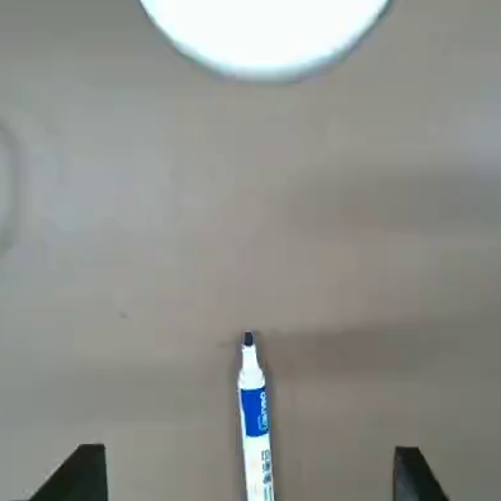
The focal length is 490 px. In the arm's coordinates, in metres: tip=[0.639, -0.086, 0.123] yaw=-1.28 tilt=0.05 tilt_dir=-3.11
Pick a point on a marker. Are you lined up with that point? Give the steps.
Marker: pixel (255, 426)
Where the gripper would land: (270, 346)
Offset right in the image ≈ -0.008 m
Offset up in the image ≈ -0.043 m
Image right, in the arm's axes = (cos(yaw), sin(yaw)) = (cos(-1.28), sin(-1.28)) = (0.287, -0.958)
Image up, in the arm's axes = (-sin(yaw), cos(yaw)) = (0.958, 0.287)
Move = offset right × image right + offset up × image up = -0.008 × (0.287, -0.958) + (-0.043) × (0.958, 0.287) = (-0.043, -0.005) m
Goal = tip + move = (0.639, -0.086) + (-0.043, -0.005) = (0.596, -0.091) m
Length of the move = √((-0.043)² + (-0.005)²) = 0.043 m
Lined up (within 0.02 m)? 0.043 ≥ 0.02, so no
